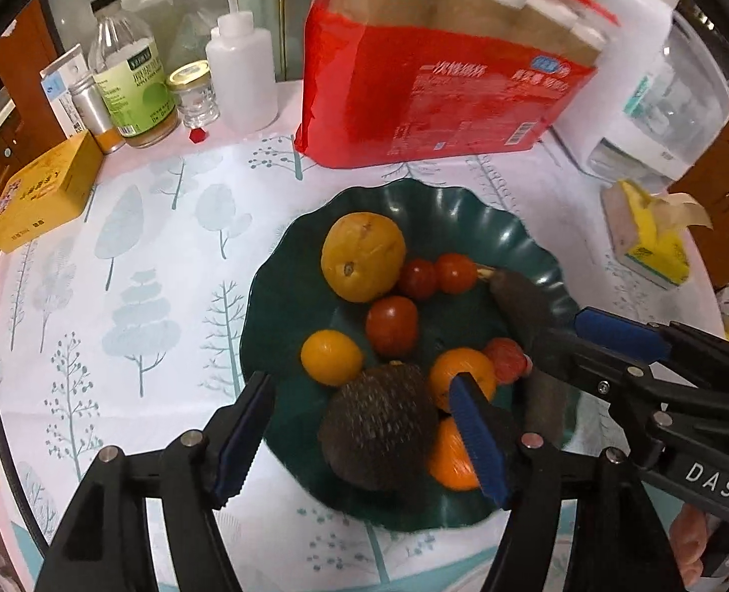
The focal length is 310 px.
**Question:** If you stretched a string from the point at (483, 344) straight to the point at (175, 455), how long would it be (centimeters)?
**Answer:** 19.2 centimeters

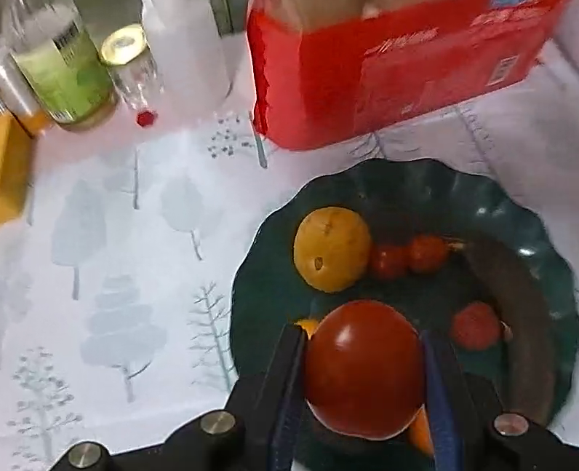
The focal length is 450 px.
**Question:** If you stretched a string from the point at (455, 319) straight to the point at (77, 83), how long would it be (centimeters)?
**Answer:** 37.0 centimeters

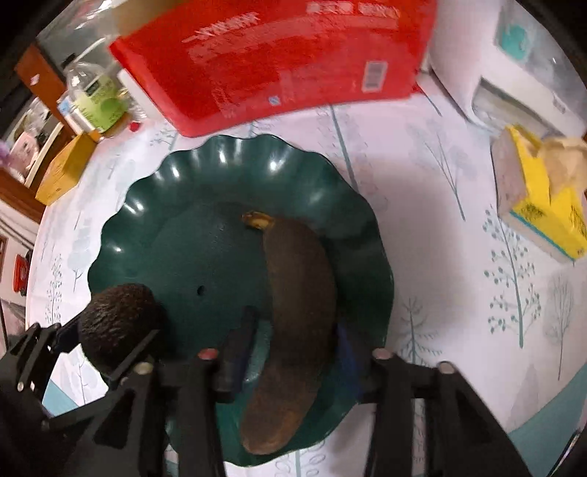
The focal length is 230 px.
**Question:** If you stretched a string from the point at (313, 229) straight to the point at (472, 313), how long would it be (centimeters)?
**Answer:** 13.1 centimeters

